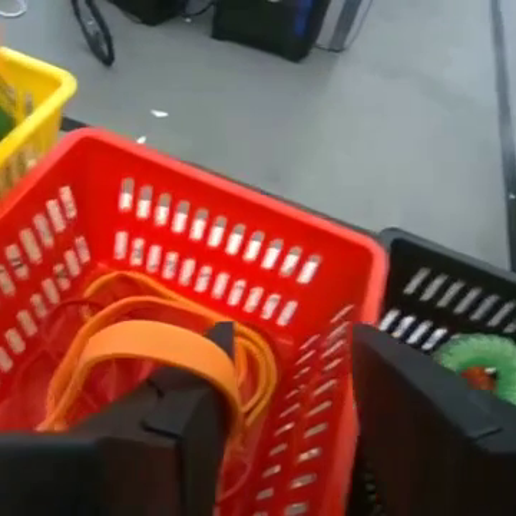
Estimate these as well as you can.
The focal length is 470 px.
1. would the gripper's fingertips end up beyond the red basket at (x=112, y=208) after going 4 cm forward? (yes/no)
No
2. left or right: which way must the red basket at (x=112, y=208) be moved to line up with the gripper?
Right
